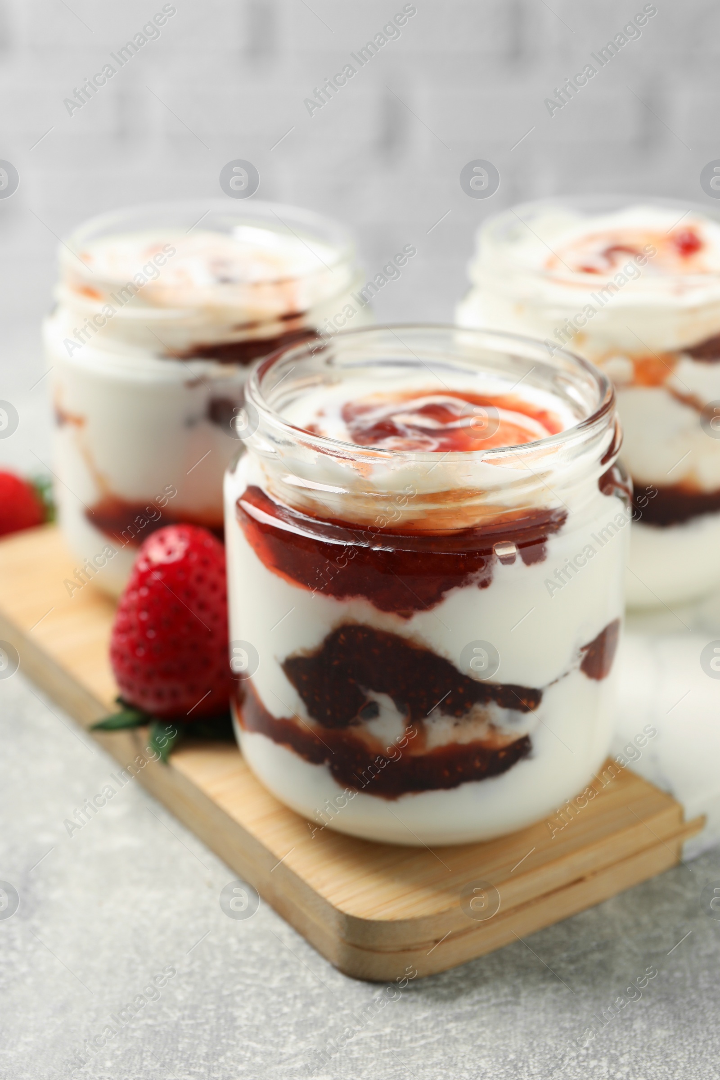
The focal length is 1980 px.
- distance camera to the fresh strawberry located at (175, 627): 40 centimeters
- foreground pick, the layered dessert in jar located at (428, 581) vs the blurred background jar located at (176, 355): The layered dessert in jar
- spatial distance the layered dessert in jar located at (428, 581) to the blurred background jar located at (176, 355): 11 centimeters
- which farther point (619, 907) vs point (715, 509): Point (715, 509)
